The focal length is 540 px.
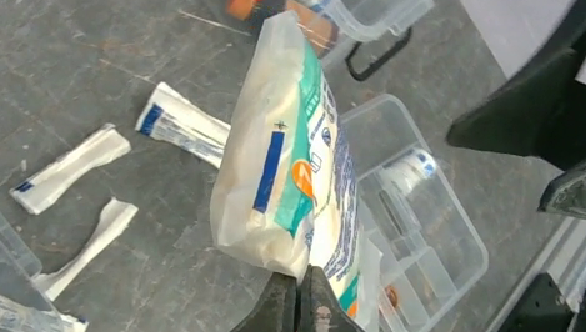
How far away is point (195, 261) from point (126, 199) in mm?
67

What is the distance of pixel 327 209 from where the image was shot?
0.494 feet

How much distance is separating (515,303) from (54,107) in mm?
491

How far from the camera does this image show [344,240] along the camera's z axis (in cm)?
16.6

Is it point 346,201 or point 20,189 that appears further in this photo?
point 20,189

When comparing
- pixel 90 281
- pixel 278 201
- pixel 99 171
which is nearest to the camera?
pixel 278 201

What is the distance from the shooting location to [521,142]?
316 millimetres

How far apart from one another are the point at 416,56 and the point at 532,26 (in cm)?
19.7

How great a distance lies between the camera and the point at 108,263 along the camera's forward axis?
36.7 centimetres

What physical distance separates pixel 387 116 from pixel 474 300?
0.695 ft

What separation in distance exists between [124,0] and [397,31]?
219 millimetres

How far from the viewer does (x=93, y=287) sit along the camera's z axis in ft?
1.171

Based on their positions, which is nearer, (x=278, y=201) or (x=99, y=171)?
(x=278, y=201)

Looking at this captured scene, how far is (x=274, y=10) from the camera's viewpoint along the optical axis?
1.518 feet

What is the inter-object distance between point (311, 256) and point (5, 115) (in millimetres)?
308

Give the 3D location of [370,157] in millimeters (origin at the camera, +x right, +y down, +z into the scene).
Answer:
(77, -7, 535)

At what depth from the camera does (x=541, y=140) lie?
0.322 m

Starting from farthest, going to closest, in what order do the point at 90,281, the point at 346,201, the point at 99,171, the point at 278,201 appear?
the point at 99,171, the point at 90,281, the point at 346,201, the point at 278,201

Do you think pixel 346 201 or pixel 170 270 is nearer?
pixel 346 201

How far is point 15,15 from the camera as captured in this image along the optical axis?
0.393 m

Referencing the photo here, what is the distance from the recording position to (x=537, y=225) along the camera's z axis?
651 mm

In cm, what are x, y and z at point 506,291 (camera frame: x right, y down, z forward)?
(23.6, 13.9, 58.1)

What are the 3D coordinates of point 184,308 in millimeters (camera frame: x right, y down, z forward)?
(-78, 103, 384)
